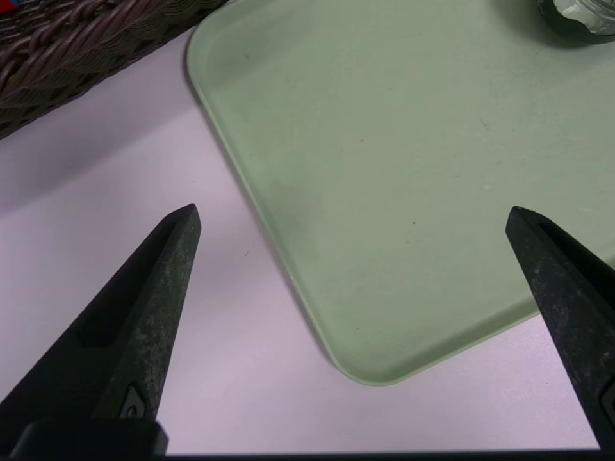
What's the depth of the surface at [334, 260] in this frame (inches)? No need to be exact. 11 inches
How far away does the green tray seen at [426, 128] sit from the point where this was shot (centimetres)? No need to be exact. 27 centimetres
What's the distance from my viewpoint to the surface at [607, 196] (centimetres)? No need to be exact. 26 centimetres
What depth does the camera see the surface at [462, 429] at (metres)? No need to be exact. 0.27 metres
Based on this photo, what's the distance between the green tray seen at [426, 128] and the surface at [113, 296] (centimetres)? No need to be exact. 23 centimetres
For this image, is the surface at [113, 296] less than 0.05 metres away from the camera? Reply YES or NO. NO
